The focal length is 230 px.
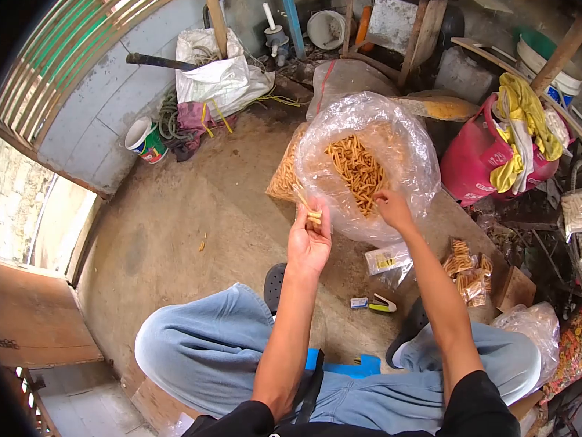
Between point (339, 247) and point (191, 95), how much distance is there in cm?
86.5

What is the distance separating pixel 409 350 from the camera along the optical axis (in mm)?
462

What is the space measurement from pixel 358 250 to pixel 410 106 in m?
0.483

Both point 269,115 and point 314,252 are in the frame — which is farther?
point 269,115

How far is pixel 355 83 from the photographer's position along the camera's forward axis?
697 mm

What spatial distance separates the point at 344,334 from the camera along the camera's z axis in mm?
641

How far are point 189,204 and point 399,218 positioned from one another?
2.593ft

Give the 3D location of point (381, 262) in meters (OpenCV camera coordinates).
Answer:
(0.282, 0.137, 0.655)

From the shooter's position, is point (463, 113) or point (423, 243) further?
point (463, 113)

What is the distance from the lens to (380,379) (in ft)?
1.136

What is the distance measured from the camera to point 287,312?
0.340 meters

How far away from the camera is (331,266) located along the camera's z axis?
70.3 centimetres

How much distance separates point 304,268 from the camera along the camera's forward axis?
35.3cm

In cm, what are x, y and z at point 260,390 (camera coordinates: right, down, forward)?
(-5.9, 27.5, 28.5)

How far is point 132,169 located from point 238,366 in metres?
1.178

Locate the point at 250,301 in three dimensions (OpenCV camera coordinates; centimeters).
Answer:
(-9.9, 19.3, 50.2)

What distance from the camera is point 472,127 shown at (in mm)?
426

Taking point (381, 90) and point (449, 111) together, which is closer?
point (449, 111)

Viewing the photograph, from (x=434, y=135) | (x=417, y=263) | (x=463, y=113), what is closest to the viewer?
(x=417, y=263)

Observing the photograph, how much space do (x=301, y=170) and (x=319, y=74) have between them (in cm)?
48.5

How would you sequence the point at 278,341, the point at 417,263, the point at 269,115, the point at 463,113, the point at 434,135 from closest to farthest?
the point at 278,341 → the point at 417,263 → the point at 463,113 → the point at 434,135 → the point at 269,115

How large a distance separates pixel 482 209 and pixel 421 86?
2.145ft

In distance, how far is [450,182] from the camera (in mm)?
652
